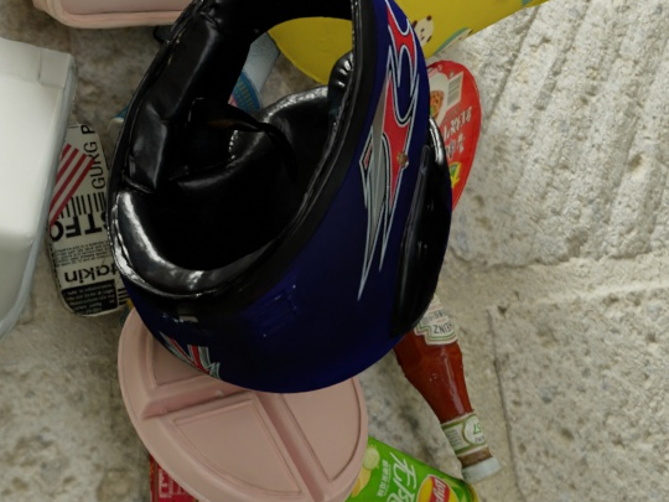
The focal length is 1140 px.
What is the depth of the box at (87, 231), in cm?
94.0
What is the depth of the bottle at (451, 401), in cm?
104.7
